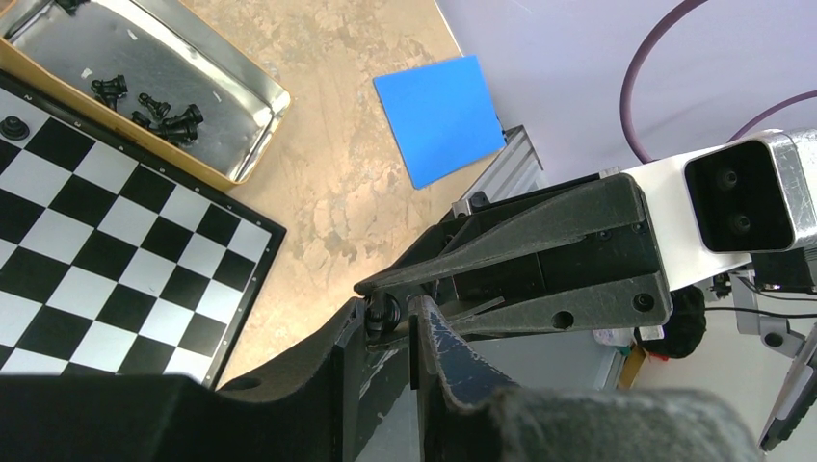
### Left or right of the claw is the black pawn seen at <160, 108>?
left

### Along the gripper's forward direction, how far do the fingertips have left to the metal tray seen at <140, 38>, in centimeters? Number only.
29.8

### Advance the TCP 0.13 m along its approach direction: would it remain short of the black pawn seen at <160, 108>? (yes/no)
Yes

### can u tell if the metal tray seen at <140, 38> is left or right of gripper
left

